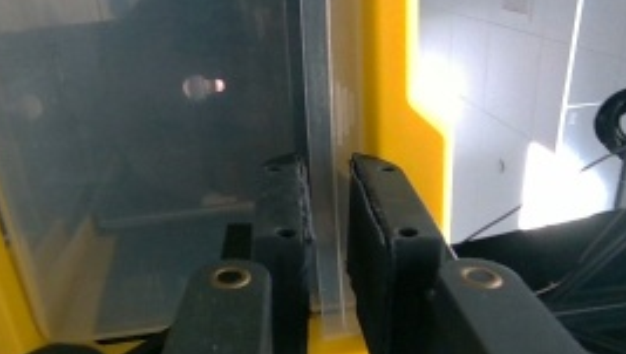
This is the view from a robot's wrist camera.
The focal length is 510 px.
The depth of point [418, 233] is 73 millimeters.
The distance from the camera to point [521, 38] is 2374 millimeters.
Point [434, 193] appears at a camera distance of 92 millimeters.
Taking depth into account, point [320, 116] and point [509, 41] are 2640 millimeters apart.
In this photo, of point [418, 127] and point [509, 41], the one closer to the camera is point [418, 127].
